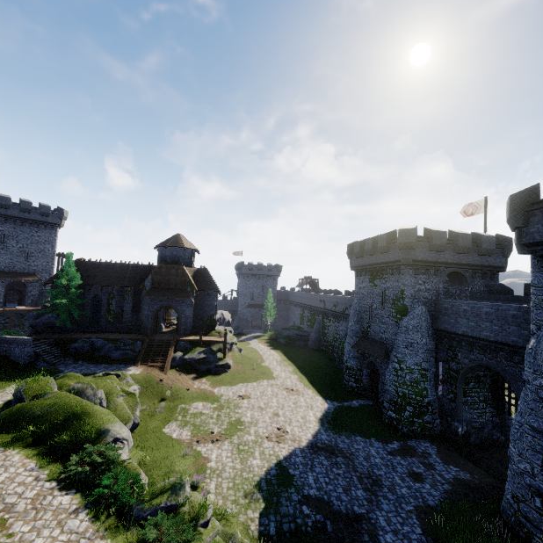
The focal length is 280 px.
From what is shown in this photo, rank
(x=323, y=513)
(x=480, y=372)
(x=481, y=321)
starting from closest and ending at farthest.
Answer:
(x=323, y=513) → (x=481, y=321) → (x=480, y=372)

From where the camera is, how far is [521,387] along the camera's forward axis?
18165 millimetres

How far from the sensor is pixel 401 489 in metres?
16.3

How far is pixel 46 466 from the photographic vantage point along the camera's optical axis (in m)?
12.2

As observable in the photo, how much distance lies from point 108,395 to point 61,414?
5960mm

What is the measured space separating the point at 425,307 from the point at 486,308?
5.11 metres

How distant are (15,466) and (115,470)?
4.09 metres

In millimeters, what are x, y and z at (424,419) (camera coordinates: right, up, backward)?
(12491, -12107, -22920)

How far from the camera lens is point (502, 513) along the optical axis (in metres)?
14.9

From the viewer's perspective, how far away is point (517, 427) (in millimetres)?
14392

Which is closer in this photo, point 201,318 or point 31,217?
point 201,318

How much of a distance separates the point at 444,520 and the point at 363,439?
7479mm

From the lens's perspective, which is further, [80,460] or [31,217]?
[31,217]

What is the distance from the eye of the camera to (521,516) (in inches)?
536

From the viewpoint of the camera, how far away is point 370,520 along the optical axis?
13928 mm

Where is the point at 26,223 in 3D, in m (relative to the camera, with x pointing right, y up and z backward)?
(-39.98, 7.73, -45.93)

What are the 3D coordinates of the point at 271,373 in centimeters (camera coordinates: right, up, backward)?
(-6, -1295, -3539)

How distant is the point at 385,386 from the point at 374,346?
3725mm

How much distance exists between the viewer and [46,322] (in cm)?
3276

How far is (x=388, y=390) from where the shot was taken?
82.8 ft

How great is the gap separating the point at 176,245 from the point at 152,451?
90.2 feet

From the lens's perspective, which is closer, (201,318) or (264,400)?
(264,400)

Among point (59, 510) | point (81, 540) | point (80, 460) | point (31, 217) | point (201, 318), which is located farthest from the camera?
point (31, 217)
